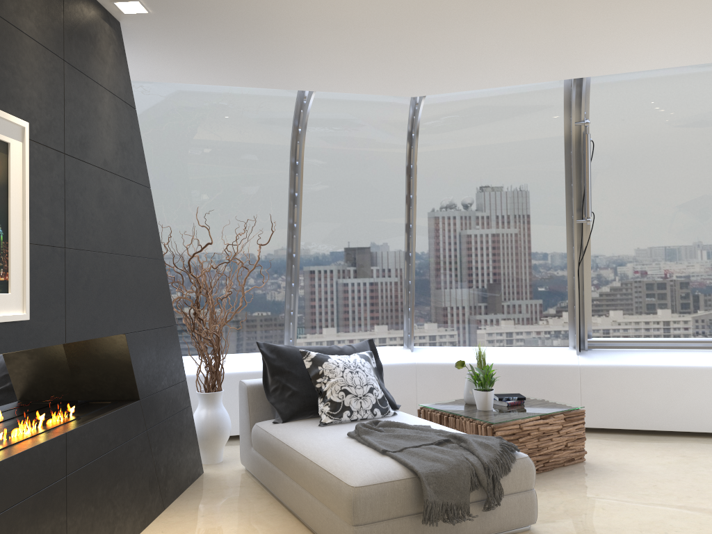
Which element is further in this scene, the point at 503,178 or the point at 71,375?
the point at 503,178

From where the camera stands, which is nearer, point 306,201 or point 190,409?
point 190,409

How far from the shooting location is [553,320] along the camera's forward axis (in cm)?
621

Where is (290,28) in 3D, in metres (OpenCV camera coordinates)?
(-0.38, -1.39, 3.58)

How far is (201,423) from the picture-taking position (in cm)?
488

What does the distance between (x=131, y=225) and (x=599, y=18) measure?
2938 millimetres

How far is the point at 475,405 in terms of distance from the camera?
496cm

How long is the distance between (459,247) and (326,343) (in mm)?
1697

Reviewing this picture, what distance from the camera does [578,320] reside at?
20.0 feet

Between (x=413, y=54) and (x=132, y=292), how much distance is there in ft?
7.58

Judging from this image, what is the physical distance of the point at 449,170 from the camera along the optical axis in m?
6.11

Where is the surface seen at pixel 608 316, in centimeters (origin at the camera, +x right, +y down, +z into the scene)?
(248, 49, 605)

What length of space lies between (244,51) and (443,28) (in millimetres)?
1258

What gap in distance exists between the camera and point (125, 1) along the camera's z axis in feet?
10.5

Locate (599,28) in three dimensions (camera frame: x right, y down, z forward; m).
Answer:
(1.45, -1.43, 3.68)

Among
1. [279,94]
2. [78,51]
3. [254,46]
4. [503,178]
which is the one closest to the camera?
[78,51]

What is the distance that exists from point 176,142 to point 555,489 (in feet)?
13.8

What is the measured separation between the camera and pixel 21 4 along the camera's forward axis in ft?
8.30

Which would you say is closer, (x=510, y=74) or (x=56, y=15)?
(x=56, y=15)

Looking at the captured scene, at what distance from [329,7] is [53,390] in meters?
2.57

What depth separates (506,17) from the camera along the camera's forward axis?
138 inches

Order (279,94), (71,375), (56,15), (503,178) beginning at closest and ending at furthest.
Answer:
(56,15) → (71,375) → (279,94) → (503,178)

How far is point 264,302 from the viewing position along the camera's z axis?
616cm
